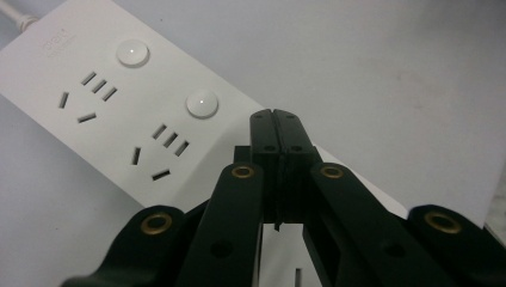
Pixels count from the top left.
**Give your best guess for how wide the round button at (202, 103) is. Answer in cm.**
Probably around 1.4 cm.

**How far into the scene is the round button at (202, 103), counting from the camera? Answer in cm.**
The depth is 12.1 cm.

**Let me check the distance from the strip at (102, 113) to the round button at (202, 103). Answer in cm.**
Somewhere around 4.5 cm.

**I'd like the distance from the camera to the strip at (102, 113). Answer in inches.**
Looks like 4.6 in.

